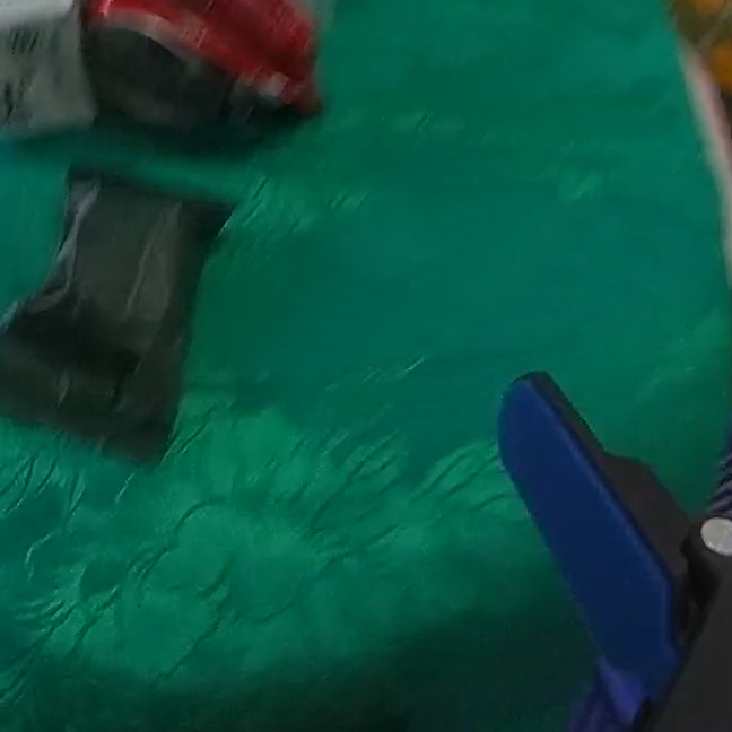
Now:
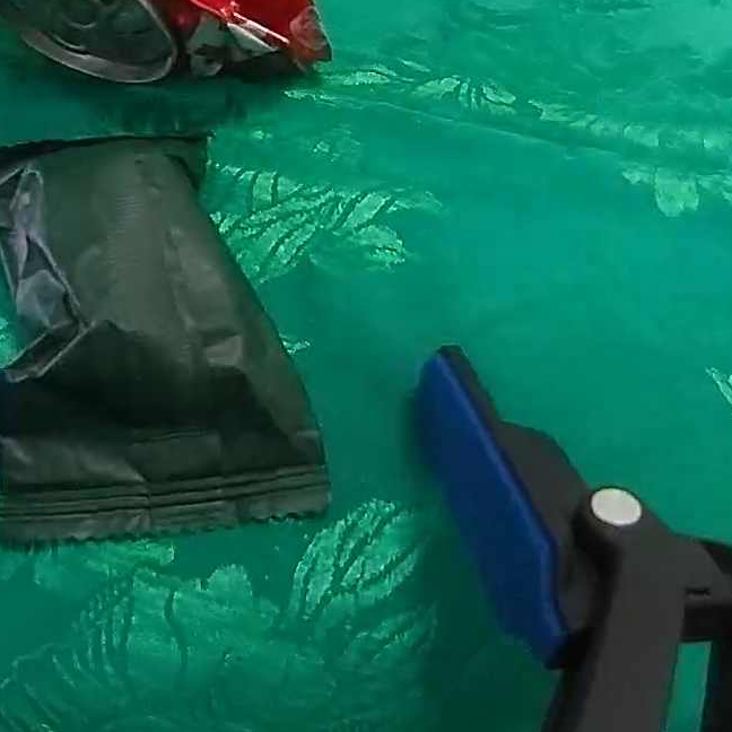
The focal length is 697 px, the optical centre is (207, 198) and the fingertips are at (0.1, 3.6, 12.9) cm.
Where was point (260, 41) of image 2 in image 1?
[277, 97]
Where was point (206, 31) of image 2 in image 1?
[239, 90]
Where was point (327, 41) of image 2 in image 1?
[324, 95]
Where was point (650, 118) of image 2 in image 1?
[567, 135]
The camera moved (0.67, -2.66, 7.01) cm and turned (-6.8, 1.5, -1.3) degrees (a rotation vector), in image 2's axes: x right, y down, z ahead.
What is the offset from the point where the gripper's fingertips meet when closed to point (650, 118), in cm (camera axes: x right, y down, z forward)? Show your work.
Match in image 1: (567, 135)
Lens distortion: too large to triangulate
Depth ~ 16.0 cm
Right of the camera ~ 12.0 cm
Down from the camera ~ -2.2 cm
From the fingertips = (right, down, depth) - fingertips = (12.0, -2.2, 16.0) - (0.1, 3.6, 12.9) = (11.9, -5.8, 3.1) cm
Is that point where the fingertips would close? no
